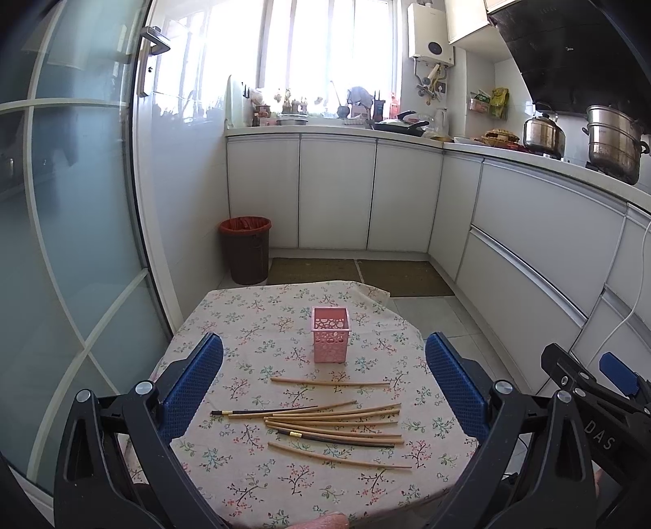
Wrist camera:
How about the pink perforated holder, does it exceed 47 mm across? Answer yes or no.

Yes

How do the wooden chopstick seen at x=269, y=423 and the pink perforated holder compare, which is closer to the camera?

The wooden chopstick

